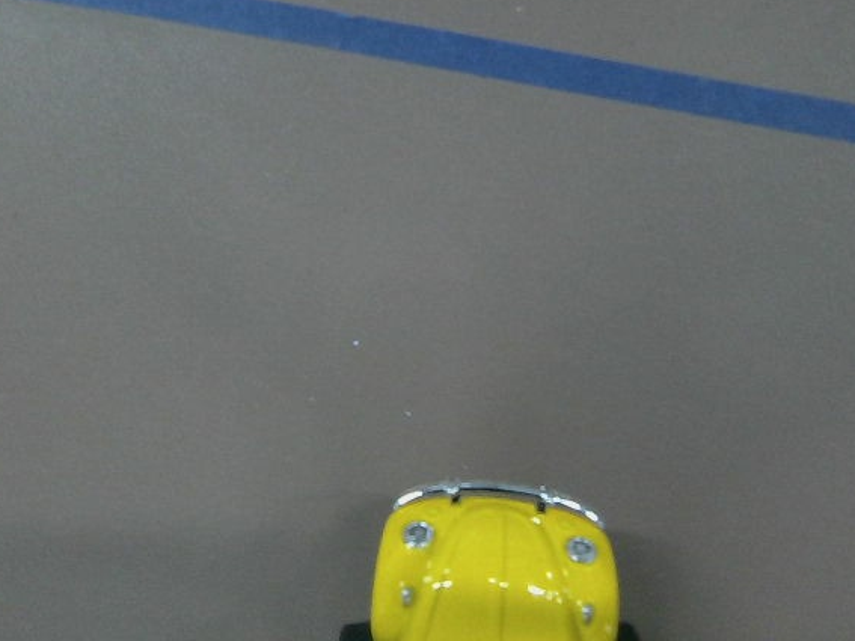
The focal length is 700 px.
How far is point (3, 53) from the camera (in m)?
0.18
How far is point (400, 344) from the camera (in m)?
0.18
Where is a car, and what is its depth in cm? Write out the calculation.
Pixel: (502, 561)
Endpoints: (377, 561), (614, 561)
Span in the image = 614 − 377 = 237 px
Actual span ≈ 4.6 cm
Distance from the camera = focal length × actual span / span in the image = 700 × 4.6 / 237 = 13.6 cm
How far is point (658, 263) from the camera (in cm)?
18.2
